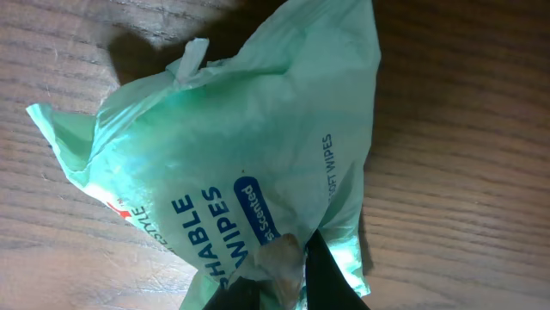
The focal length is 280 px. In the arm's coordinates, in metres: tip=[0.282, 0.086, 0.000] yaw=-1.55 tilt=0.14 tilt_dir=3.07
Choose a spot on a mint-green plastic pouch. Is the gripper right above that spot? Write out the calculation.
Mint-green plastic pouch: pixel (218, 151)
Going straight down, the gripper lands at: (272, 223)
Gap right in the image ~ -0.012 m
Gap up in the image ~ 0.046 m
Image right, in the arm's axes = (cos(yaw), sin(yaw)) = (cos(-1.55), sin(-1.55)) = (0.021, -1.000)
Image up, in the arm's axes = (-sin(yaw), cos(yaw)) = (1.000, 0.021)
Move = gap right * image right + gap up * image up = -0.012 * (0.021, -1.000) + 0.046 * (1.000, 0.021) = (0.046, 0.013) m
Target = tip + move = (0.282, 0.086) + (0.046, 0.013) = (0.328, 0.099) m
Length of the move = sqrt(0.046**2 + 0.013**2) = 0.048 m
Lined up (within 0.02 m)? 0.048 >= 0.02, so no
